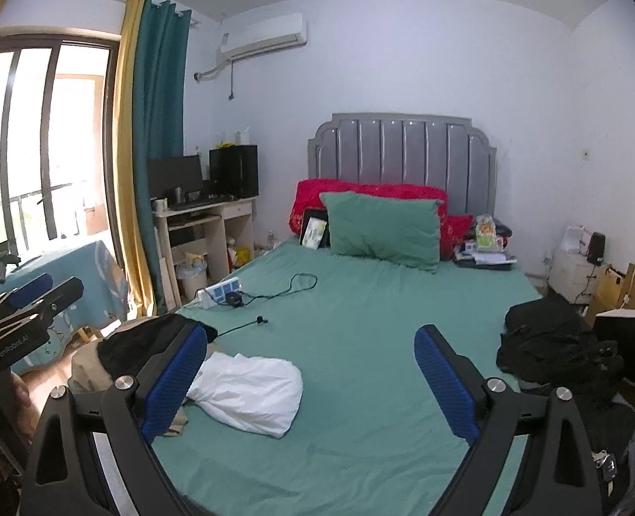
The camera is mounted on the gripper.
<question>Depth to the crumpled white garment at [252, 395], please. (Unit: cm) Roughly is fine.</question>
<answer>51 centimeters</answer>
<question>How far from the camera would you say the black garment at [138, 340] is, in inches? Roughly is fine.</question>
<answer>23 inches</answer>
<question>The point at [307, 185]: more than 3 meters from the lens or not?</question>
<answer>no</answer>
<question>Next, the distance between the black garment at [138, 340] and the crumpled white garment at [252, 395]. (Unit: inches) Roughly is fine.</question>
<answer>14 inches</answer>
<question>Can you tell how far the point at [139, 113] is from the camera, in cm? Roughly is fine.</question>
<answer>131 centimeters</answer>
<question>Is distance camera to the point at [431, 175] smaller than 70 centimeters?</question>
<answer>no</answer>
